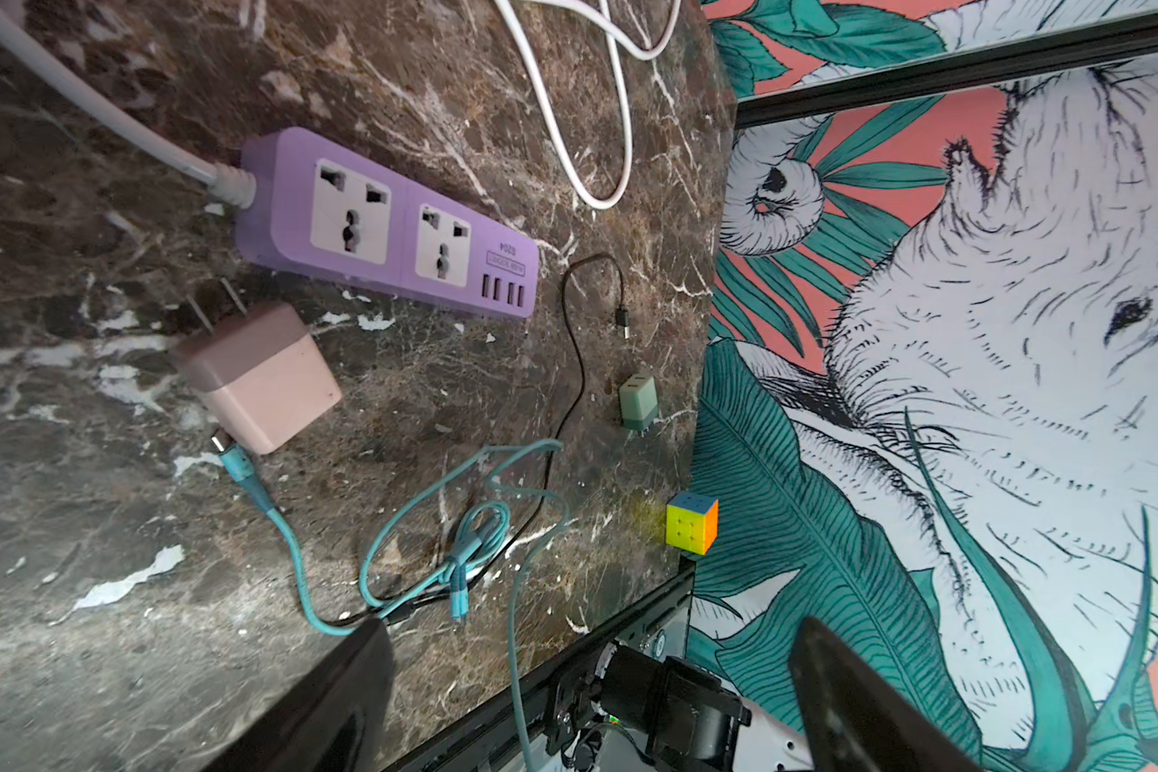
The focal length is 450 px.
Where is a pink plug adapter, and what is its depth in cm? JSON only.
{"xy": [257, 373], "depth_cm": 17.4}
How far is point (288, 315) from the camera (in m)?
0.18
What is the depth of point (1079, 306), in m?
0.55
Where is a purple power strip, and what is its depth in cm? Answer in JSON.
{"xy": [341, 222], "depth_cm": 19.2}
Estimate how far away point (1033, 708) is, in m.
0.53
